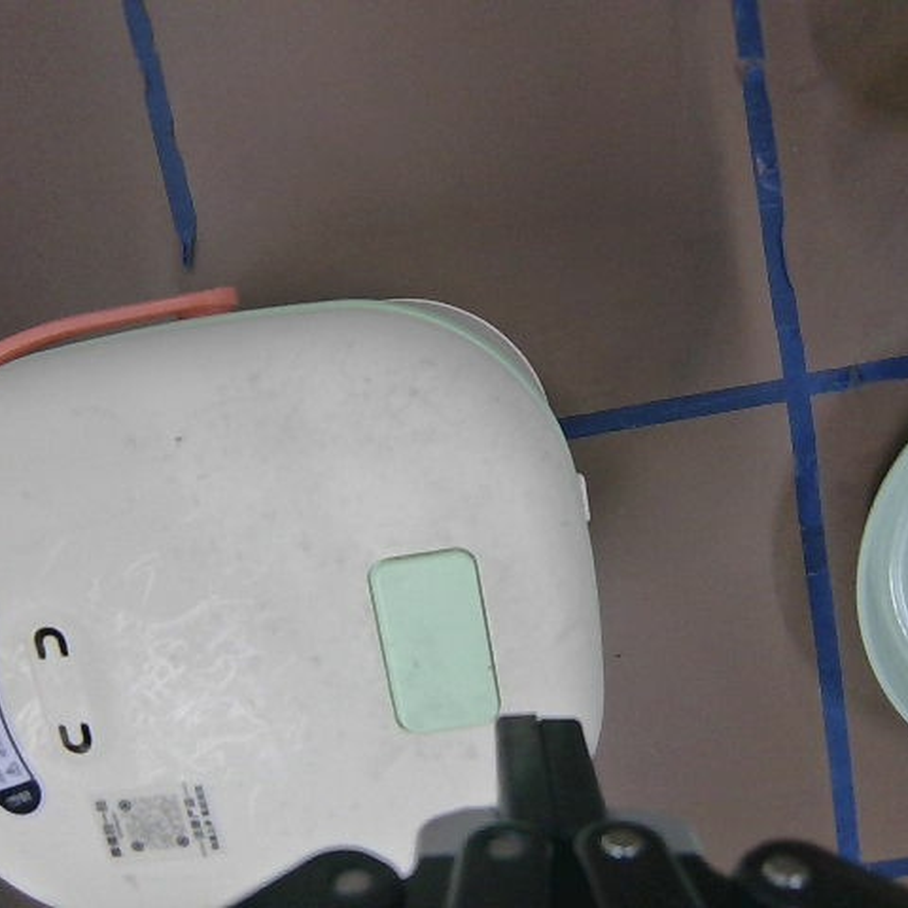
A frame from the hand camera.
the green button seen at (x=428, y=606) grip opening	2.5 cm
